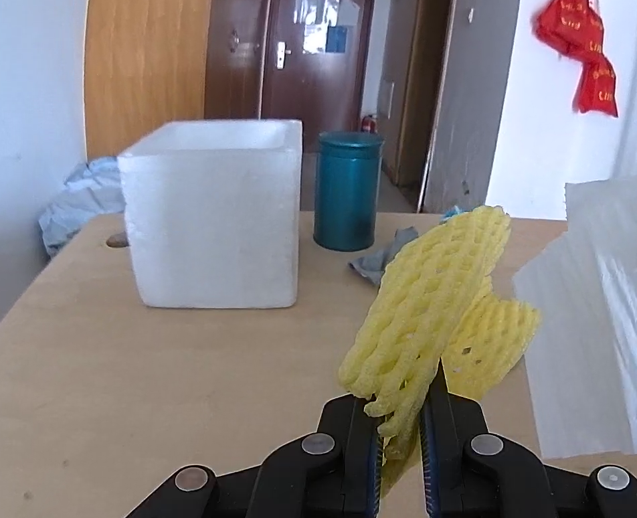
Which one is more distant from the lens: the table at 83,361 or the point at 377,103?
The point at 377,103

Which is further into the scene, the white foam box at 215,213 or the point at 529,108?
The point at 529,108

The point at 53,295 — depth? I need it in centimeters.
42.0cm

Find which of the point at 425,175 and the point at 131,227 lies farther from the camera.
The point at 425,175

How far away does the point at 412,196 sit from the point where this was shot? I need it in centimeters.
304.3cm

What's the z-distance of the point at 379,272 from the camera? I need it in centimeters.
46.2cm

